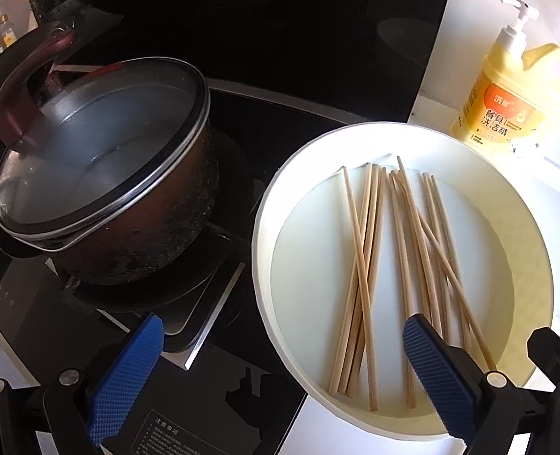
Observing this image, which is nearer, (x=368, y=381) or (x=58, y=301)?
(x=368, y=381)

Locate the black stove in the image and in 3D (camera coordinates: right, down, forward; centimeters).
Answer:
(264, 51), at (-2.1, -24.2, 36.2)

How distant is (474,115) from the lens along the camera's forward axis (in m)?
0.290

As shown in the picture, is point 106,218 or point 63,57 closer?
point 106,218

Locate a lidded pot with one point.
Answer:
(103,178)

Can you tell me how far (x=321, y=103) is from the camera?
39.6 centimetres

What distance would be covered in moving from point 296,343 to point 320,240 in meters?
0.097

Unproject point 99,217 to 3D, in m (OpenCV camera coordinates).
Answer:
(-0.095, -0.005, 0.137)

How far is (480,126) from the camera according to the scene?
293 millimetres

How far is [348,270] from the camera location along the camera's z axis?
26.0cm

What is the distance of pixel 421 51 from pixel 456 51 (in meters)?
0.098

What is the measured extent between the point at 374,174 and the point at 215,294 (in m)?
0.207

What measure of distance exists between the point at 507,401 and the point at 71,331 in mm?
362

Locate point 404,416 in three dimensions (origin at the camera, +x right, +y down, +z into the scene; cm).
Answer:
(10.1, 15.4, 19.3)

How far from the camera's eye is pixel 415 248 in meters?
0.267

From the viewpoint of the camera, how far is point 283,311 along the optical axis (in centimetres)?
24.2

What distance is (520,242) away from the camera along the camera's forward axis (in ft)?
0.799

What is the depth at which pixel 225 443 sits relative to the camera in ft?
0.679

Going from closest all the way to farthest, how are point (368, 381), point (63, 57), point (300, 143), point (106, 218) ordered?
1. point (106, 218)
2. point (368, 381)
3. point (300, 143)
4. point (63, 57)
